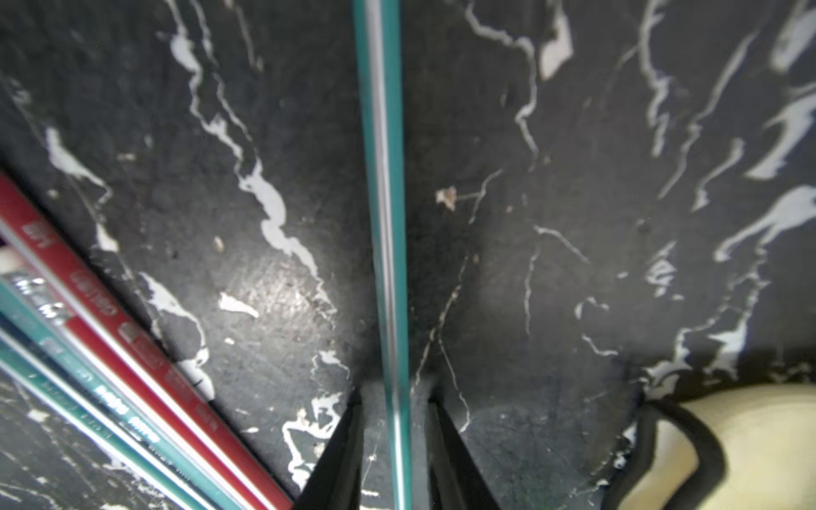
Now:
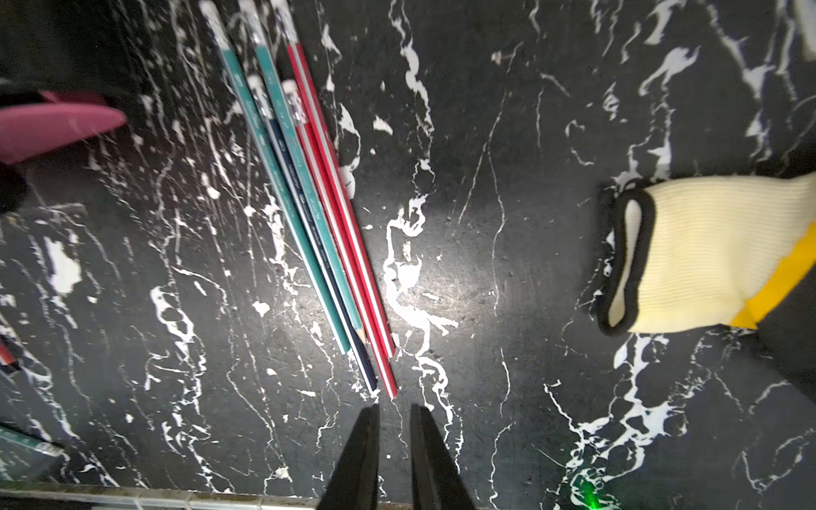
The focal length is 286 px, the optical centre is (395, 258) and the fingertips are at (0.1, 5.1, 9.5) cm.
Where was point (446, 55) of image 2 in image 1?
[342, 192]
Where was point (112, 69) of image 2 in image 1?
out of view
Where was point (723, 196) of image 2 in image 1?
out of view
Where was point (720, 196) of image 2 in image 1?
out of view
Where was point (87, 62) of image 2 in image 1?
out of view
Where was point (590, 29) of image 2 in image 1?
[643, 148]
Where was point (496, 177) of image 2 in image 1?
[454, 371]
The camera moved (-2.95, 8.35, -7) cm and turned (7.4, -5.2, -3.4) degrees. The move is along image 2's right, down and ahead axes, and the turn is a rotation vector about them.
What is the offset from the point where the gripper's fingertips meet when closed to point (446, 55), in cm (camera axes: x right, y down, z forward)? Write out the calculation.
Same point in image 1: (342, 192)
Lens distortion: small
Corrected for the turn = (342, 192) rotated by (-7.4, 5.2, 3.4) degrees = (372, 228)
Disparity in y = 228 - 55 = 173 px
Pixels from centre = 228 - 258 = -30 px
Depth = (focal length · move down - pixels from centre · move ahead) / disparity = (286 · 8.35 - (-30) · (-7)) / 173 = (2388.1 - 210) / 173 = 2178.1 / 173 = 12.6 cm
Right of the camera ≈ 2.3 cm
Down from the camera ≈ -8.4 cm
Offset = (right, down, depth) - fingertips = (2.3, -8.4, 12.6) - (0.1, 5.1, 9.5) = (2.2, -13.5, 3.1) cm
Between the fingers? no
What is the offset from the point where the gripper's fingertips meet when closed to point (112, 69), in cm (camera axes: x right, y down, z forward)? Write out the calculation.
Same point in image 1: out of view, so can't triangulate
Estimated depth ≈ 13.5 cm
Right of the camera ≈ -13.4 cm
Down from the camera ≈ -8.4 cm
Offset = (right, down, depth) - fingertips = (-13.4, -8.4, 13.5) - (0.1, 5.1, 9.5) = (-13.5, -13.5, 4.0) cm
Between the fingers? no
